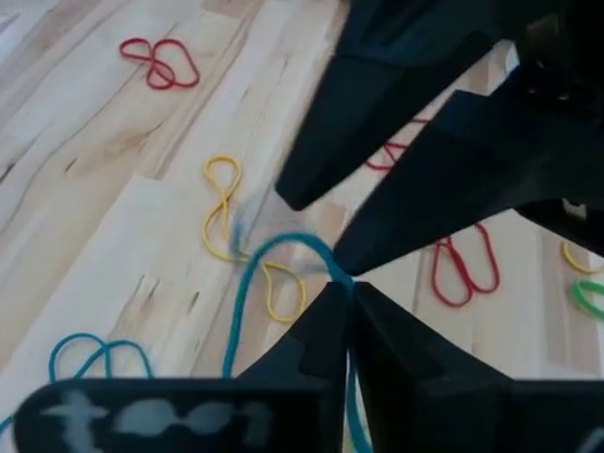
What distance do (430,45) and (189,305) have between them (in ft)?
0.727

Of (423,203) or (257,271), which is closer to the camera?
(423,203)

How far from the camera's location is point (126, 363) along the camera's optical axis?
0.237 m

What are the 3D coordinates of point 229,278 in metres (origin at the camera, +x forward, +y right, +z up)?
(0.272, -0.048, -0.035)

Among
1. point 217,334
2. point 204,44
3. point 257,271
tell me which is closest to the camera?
point 217,334

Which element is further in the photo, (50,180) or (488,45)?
(50,180)

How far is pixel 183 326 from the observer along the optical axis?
25.2cm

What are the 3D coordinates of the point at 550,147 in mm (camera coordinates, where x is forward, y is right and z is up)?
(100, 63, 20)

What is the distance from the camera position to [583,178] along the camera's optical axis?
10.2cm

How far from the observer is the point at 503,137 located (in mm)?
109

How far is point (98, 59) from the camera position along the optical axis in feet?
1.200

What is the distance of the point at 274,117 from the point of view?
35.3 cm

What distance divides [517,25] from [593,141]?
0.039 metres

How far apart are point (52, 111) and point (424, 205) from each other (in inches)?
13.10

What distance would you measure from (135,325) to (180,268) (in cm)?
4.4

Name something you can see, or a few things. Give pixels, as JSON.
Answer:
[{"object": "teal rubber band", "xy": [248, 283]}]

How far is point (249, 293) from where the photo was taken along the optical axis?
0.267 metres

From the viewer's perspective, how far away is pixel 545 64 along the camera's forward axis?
0.359 feet
